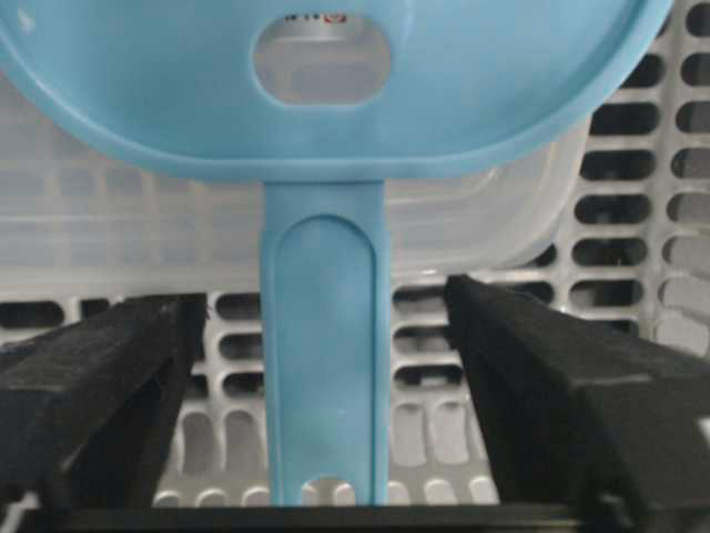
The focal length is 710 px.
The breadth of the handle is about 25 mm.
